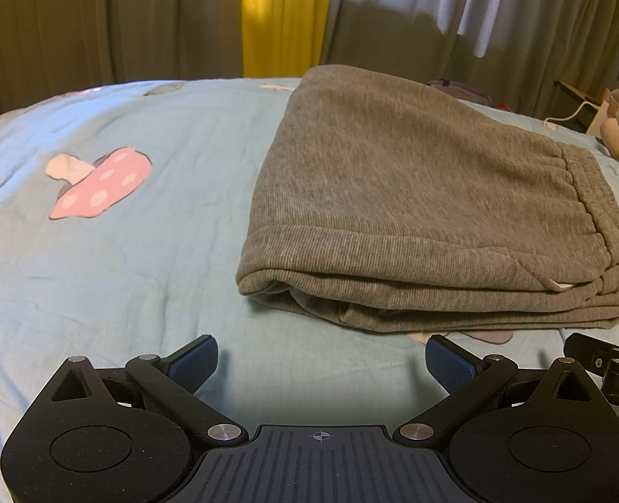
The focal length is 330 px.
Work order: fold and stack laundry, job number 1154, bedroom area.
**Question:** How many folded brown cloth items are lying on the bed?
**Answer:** Just one.

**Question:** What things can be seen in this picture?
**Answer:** There is a folded brown cloth, a light blue sheet with printed mushrooms, grey-brown and yellow curtains, and a black gripper.

**Question:** Given the spot at [74, 199] and the spot at [164, 110], return the one closer to the camera.
**Answer:** spot at [74, 199]

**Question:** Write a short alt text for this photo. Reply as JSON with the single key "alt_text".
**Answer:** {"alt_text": "A folded brown garment on a light blue sheet with a mushroom print, seen above a black robot gripper."}

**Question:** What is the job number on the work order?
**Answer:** The job number is 1154.

